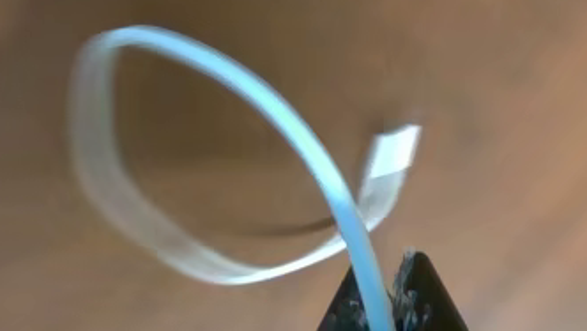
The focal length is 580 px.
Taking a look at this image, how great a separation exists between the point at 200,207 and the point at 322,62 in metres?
0.076

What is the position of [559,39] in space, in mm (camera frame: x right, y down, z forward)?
(120, -56, 242)

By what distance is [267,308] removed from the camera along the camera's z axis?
22.8 cm

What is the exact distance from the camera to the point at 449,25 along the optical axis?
0.243 m

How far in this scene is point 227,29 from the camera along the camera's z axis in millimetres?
243

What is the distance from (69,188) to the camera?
23.4 centimetres

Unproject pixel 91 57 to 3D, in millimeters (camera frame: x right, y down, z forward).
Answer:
(-80, -44, 241)

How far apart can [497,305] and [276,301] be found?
88mm

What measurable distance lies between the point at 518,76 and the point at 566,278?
8.8 cm

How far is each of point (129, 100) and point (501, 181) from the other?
155 millimetres

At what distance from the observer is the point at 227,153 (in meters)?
0.236

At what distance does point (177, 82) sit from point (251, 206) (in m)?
0.059

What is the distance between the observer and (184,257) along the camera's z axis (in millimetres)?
230

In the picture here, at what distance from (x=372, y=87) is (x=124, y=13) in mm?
107

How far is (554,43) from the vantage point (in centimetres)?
24.2

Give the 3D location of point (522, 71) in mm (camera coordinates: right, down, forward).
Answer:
(101, -41, 240)

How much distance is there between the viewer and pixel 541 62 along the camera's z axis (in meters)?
0.241

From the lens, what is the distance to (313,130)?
237mm
